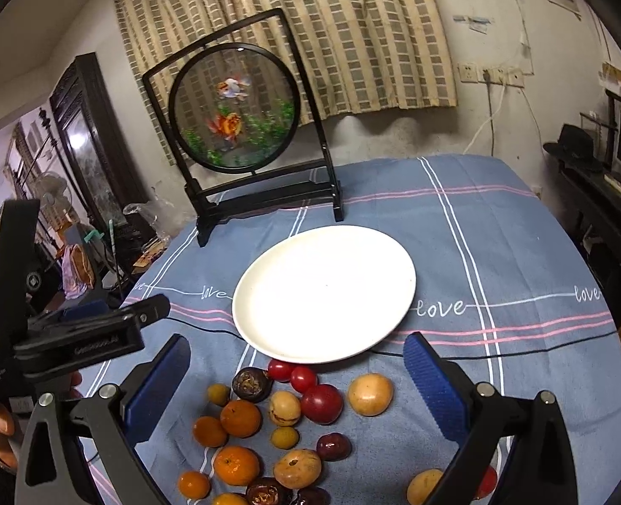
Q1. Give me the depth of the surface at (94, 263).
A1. 1.451 m

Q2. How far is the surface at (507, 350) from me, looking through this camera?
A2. 0.213 m

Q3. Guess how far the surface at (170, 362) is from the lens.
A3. 0.086 m

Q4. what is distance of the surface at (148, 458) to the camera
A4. 0.201 m

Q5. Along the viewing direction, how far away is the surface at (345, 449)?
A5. 0.186 m

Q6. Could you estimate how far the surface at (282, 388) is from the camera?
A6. 0.272 m

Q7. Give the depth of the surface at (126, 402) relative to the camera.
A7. 0.056 m

